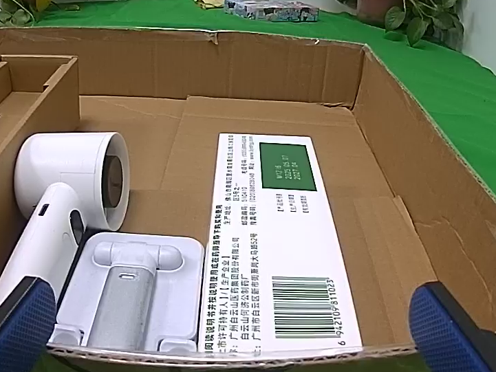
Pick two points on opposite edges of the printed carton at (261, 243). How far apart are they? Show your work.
True span ≈ 6.2 cm
Edge pixels: (207, 243), (339, 245)
Apparent span = √((339 - 207)² + (245 - 243)²) = 132 px
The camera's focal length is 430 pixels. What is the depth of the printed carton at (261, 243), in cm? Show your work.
Distance = focal length × true span / apparent span = 430 × 6.2 / 132 = 20.2 cm
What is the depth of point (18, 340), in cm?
8.2
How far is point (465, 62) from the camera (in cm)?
77.3
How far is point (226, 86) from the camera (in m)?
0.427
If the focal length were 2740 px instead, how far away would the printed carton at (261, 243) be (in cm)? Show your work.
Distance = focal length × true span / apparent span = 2740 × 6.2 / 132 = 128.7 cm
